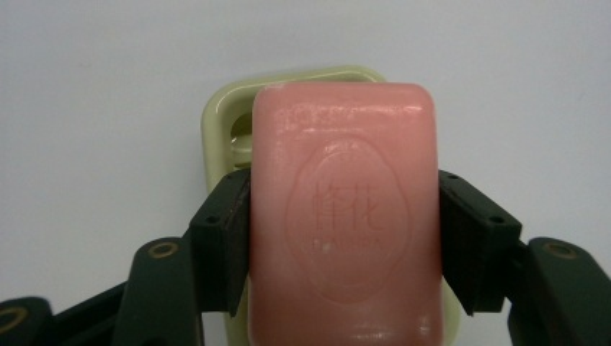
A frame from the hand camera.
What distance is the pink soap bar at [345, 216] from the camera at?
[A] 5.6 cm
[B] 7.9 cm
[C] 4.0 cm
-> [B]
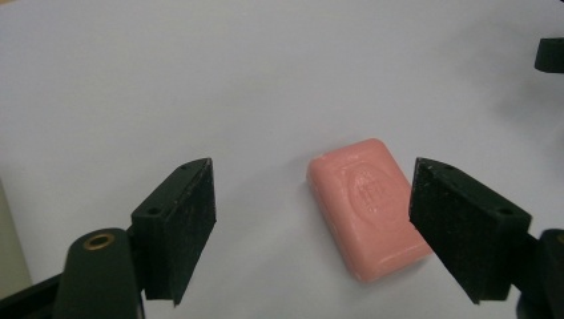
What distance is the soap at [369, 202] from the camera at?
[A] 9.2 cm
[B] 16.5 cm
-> [B]
